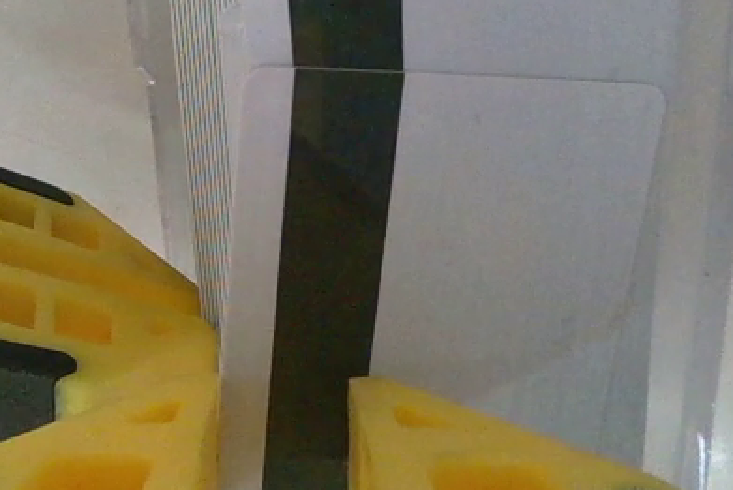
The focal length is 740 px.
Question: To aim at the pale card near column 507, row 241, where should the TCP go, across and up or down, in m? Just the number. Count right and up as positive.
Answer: +0.025, +0.025

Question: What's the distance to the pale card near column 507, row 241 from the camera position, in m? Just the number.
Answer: 0.083

